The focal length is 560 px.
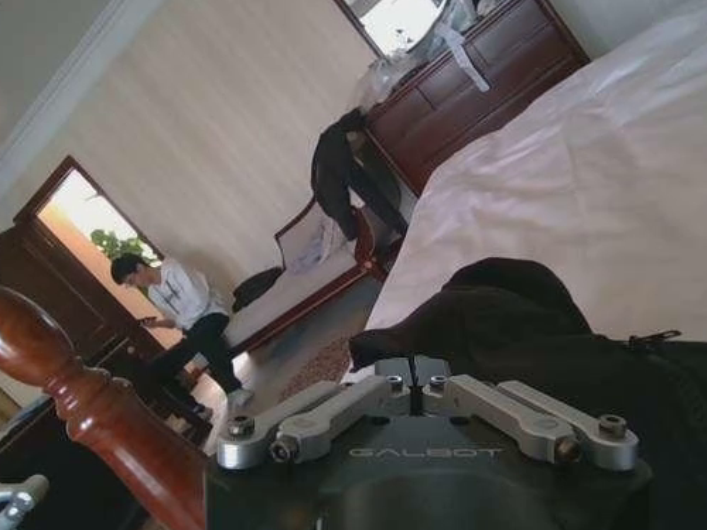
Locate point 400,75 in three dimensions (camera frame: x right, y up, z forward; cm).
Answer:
(26.2, 104.0, 298.5)

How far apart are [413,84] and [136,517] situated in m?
2.755

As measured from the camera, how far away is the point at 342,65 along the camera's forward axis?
137.00 inches

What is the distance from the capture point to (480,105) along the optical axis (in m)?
2.879

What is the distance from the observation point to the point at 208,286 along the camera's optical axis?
397.4 centimetres

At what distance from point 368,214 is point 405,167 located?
36.7 cm

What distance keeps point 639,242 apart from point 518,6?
249.9cm

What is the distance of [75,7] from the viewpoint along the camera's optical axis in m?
3.412

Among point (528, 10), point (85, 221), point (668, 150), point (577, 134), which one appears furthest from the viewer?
point (85, 221)

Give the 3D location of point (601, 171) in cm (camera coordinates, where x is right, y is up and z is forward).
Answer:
(34.5, 13.0, 74.6)

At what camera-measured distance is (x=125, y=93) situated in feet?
13.171

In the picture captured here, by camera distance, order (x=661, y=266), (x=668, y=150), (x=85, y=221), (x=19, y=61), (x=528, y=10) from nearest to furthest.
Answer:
(x=661, y=266) → (x=668, y=150) → (x=528, y=10) → (x=19, y=61) → (x=85, y=221)

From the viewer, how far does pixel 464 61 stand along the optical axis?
9.085 ft

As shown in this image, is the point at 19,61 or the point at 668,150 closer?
the point at 668,150

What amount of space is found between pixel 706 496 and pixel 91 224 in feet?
16.462

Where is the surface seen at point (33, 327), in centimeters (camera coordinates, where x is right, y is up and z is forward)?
(-39.1, -7.5, 69.7)

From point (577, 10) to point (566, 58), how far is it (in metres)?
0.544

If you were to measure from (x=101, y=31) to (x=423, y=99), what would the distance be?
2381mm

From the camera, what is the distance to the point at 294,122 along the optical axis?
3.745 meters

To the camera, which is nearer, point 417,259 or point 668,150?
point 668,150

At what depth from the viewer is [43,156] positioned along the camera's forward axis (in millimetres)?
4442

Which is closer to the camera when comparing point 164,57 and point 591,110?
point 591,110

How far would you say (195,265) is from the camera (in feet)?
14.744
